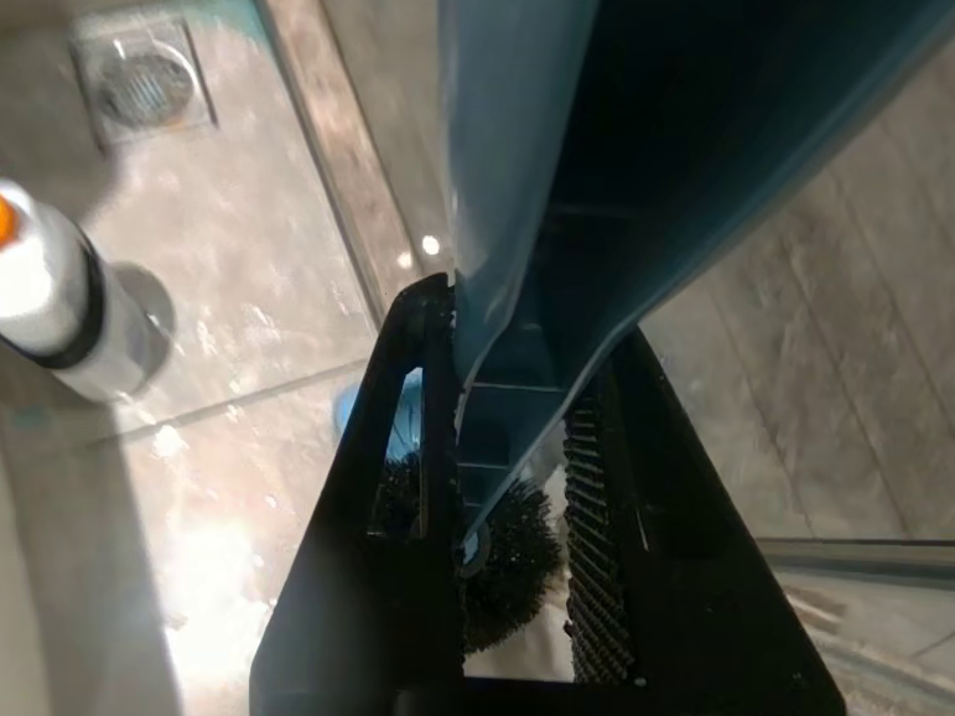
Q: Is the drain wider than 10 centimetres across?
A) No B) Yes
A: A) No
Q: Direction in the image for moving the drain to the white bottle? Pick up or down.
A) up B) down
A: B) down
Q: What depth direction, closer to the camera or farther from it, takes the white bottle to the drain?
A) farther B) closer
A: A) farther
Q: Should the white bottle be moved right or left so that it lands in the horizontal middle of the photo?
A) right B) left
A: A) right
